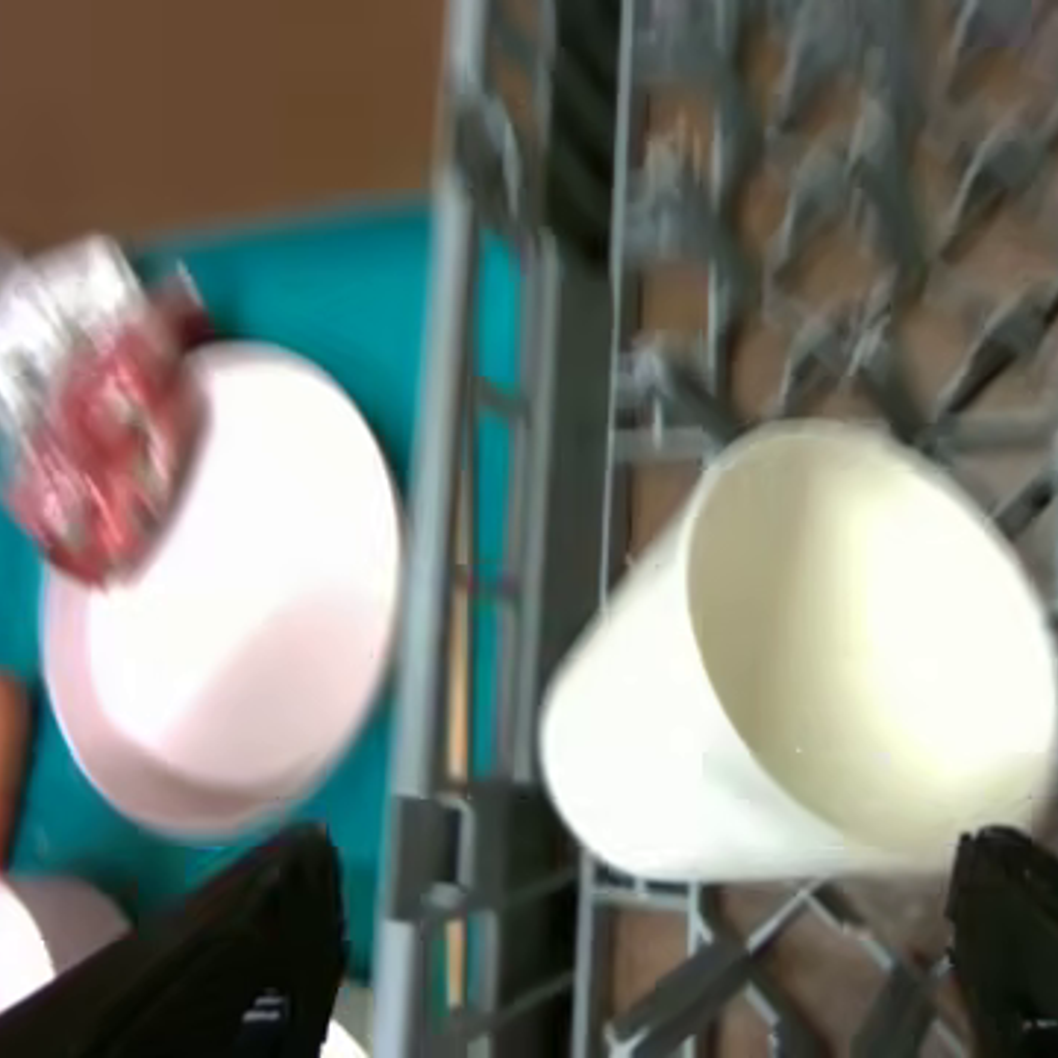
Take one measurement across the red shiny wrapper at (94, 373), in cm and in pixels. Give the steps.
Actual size ~ 14.0 cm
Edges: (62, 247), (142, 561)
Size in the image = sqrt((142 - 62)**2 + (561 - 247)**2) = 324 px
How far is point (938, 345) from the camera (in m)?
0.286
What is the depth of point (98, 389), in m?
0.367
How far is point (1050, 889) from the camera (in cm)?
7.7
